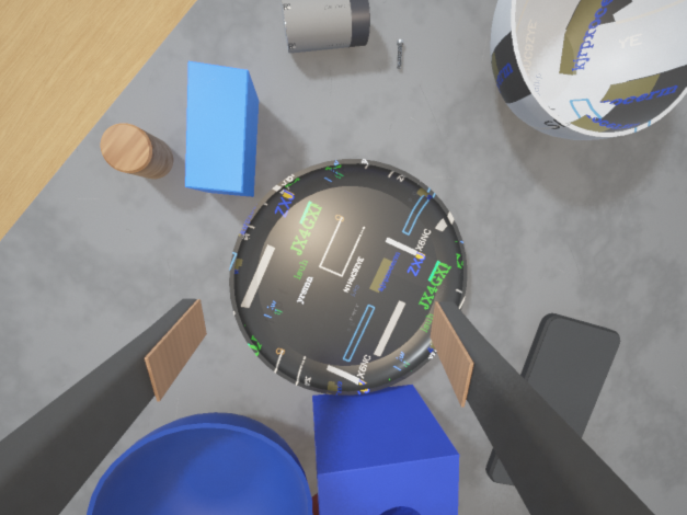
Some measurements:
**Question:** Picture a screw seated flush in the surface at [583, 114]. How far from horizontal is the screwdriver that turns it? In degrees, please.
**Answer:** 44 degrees

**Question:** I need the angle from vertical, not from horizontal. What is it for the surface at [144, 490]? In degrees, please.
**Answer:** 46 degrees

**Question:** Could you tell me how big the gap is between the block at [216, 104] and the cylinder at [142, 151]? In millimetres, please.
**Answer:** 22 mm

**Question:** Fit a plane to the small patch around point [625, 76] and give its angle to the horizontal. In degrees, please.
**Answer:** 51 degrees

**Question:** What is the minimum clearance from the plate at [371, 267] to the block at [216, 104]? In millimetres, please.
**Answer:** 6 mm

